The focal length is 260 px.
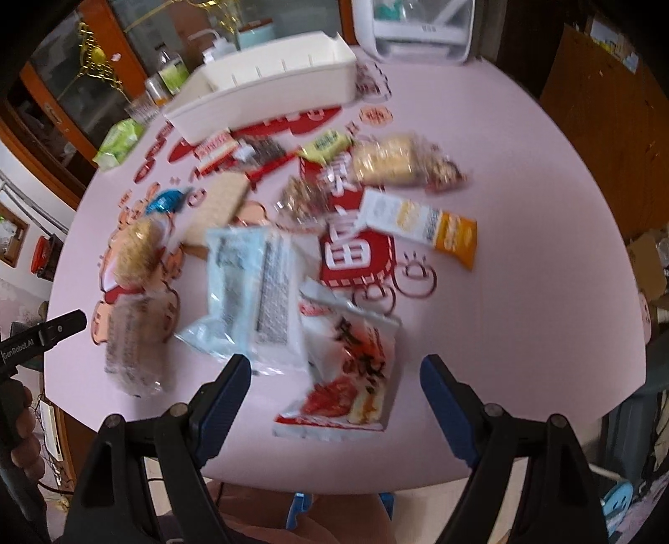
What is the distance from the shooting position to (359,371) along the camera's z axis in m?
0.154

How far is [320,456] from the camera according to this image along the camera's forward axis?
18.9 centimetres

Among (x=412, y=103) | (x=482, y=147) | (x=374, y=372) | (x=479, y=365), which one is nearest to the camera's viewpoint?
(x=374, y=372)

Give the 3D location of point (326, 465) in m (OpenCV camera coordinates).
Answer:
(-0.007, 0.156, 0.186)

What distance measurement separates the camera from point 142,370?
7.65 inches

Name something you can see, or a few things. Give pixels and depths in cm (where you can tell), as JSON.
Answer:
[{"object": "white appliance", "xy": [418, 29]}, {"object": "orange-ended packet", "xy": [422, 230], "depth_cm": 22.8}, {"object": "red-and-white packet", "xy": [351, 368], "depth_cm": 15.2}, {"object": "pale blue packet", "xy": [255, 288], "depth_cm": 21.3}, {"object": "white bin", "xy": [267, 92], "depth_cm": 28.6}, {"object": "glass", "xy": [161, 90]}]

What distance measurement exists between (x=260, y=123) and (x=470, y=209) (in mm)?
344

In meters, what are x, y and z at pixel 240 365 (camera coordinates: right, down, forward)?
(-0.043, 0.035, 0.107)

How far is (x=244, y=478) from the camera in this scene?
185mm

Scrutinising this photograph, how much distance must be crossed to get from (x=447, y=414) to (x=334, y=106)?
1.394 ft

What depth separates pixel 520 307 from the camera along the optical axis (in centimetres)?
21.0

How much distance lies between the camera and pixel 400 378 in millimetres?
206

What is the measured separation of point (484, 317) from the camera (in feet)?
0.700

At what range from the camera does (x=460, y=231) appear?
22.2cm

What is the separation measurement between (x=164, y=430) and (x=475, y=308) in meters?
0.248

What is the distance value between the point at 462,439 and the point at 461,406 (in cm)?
1.2

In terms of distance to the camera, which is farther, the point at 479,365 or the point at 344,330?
the point at 479,365

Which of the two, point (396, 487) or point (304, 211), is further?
point (304, 211)
